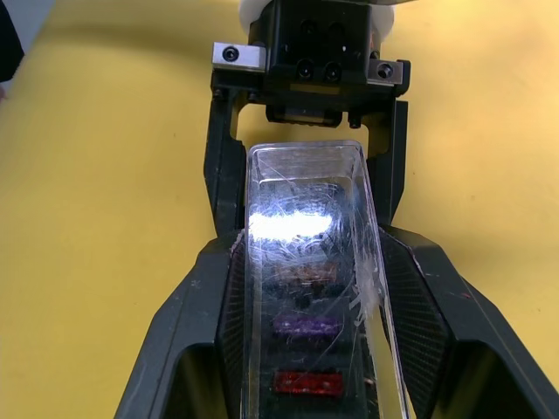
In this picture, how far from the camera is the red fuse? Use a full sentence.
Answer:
Along the camera's viewing axis, the red fuse is 78 millimetres out.
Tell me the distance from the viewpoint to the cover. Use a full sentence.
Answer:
From where the picture was taken, the cover is about 92 millimetres away.
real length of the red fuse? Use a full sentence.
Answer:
Judging from the image, the red fuse is about 16 millimetres long.
